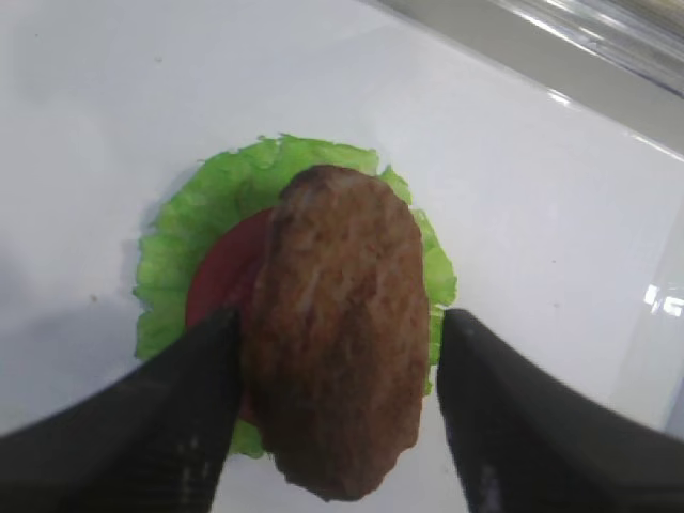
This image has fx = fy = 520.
Input: State the gripper-frame displacement from the fingertips to the brown patty at pixel (340, 321).
Output: Shift 1mm to the left, 11mm up and 6mm back.
